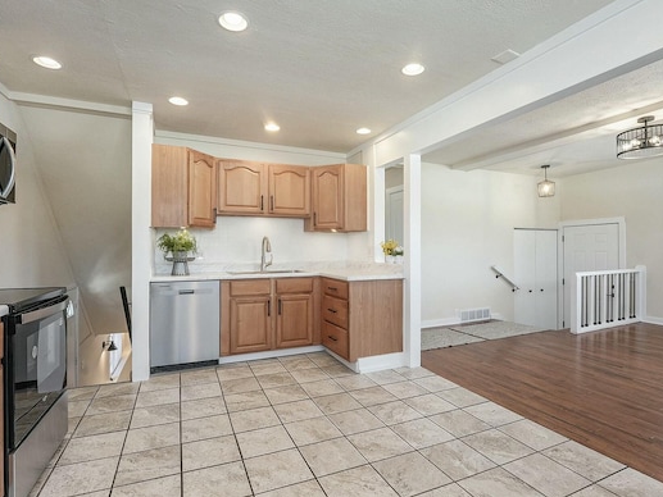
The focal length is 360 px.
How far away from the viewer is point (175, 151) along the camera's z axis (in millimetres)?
3617

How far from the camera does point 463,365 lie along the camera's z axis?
145 inches

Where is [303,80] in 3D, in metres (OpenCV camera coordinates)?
(-0.21, -1.31, 2.86)

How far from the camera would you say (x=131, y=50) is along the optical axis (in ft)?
8.18

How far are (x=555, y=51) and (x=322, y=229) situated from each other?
2.89m

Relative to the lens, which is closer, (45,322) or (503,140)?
(45,322)

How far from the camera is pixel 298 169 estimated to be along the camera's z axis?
4.37m

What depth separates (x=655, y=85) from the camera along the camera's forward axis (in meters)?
2.91

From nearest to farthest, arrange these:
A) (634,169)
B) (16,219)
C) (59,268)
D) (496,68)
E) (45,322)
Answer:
(45,322) < (496,68) < (16,219) < (59,268) < (634,169)

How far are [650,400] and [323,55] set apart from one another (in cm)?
356

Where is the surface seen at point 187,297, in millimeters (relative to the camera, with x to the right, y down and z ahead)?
(-1385, 480, 3557)

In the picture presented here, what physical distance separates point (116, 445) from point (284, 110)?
2.91 m

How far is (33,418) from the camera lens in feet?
5.92

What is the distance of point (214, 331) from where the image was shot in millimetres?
3656

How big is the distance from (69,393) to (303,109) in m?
3.12

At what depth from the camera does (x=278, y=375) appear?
134 inches

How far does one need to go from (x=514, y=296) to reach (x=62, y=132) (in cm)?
664

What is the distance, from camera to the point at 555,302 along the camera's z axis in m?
6.65

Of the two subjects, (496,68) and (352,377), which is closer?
(496,68)

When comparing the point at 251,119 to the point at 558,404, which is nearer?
the point at 558,404

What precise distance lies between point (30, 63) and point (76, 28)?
0.72 metres

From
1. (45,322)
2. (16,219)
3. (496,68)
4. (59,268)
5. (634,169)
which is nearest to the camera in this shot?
(45,322)

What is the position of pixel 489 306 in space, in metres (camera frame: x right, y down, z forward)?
(2.64, 0.98, 6.00)
